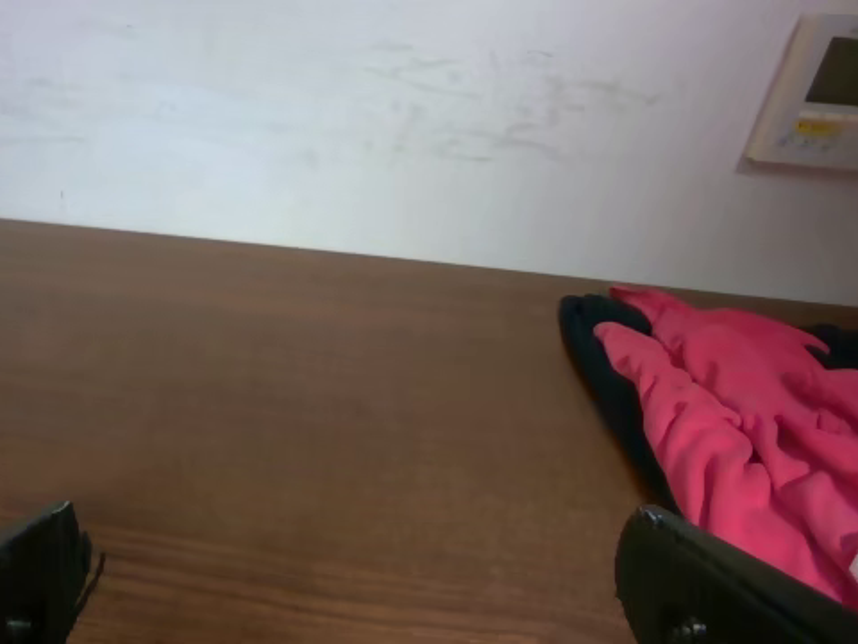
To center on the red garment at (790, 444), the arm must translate right.
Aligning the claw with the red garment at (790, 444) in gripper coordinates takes 26.5 centimeters right and 14.1 centimeters down.
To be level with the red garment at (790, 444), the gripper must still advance 21.5 centimeters.
